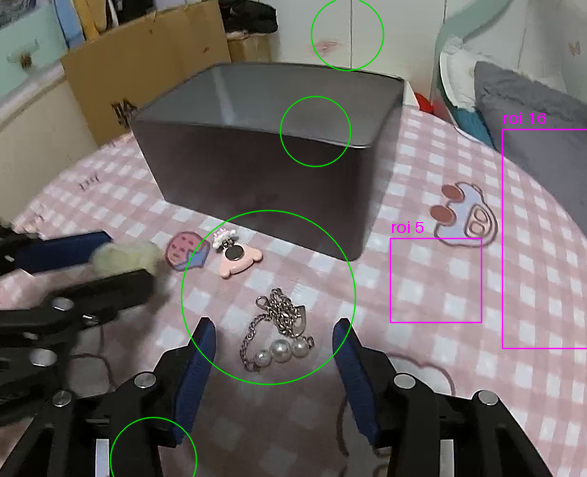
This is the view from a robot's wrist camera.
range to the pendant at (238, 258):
14.9 cm
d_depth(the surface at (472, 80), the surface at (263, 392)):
73.2 cm
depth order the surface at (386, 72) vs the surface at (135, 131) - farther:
The surface at (386, 72)
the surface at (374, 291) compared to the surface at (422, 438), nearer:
The surface at (422, 438)
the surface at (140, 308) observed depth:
13.8 cm
